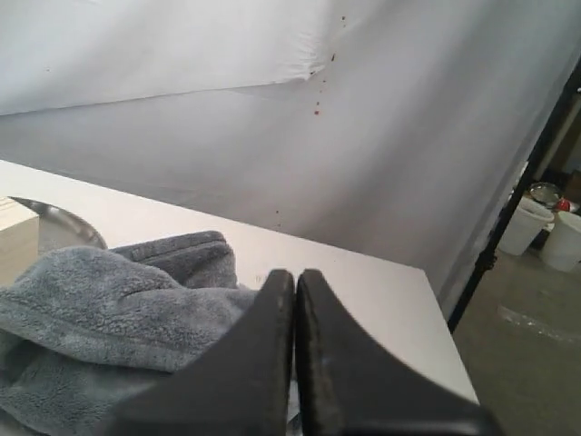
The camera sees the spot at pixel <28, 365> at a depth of 13 in.
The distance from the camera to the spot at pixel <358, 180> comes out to 40 in.
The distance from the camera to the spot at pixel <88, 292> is 14 in.
